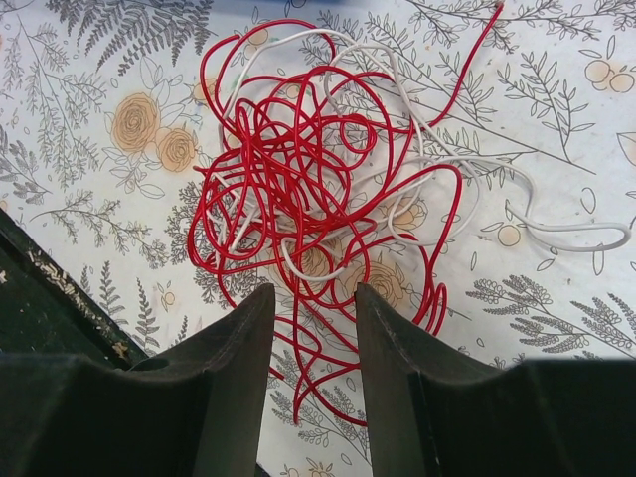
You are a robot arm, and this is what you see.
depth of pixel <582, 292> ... 159 millimeters.
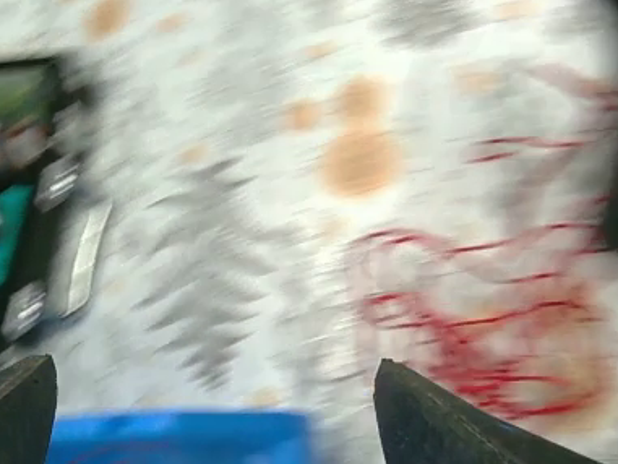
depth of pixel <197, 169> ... 440 millimeters.
